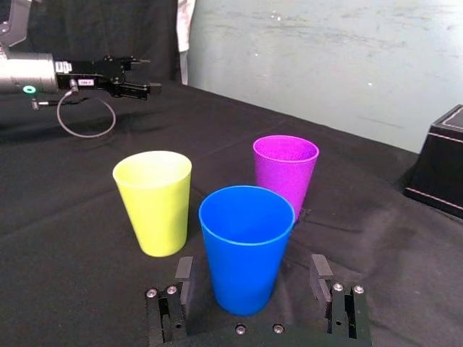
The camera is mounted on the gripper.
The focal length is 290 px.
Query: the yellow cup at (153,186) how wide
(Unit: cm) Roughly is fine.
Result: Around 5cm.
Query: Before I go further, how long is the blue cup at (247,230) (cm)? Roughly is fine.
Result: Around 9cm.
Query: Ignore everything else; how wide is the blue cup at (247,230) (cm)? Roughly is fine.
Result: Around 5cm.
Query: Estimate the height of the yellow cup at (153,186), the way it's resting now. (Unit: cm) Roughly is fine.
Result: Around 8cm.
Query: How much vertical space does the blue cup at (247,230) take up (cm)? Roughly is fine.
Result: Around 8cm.
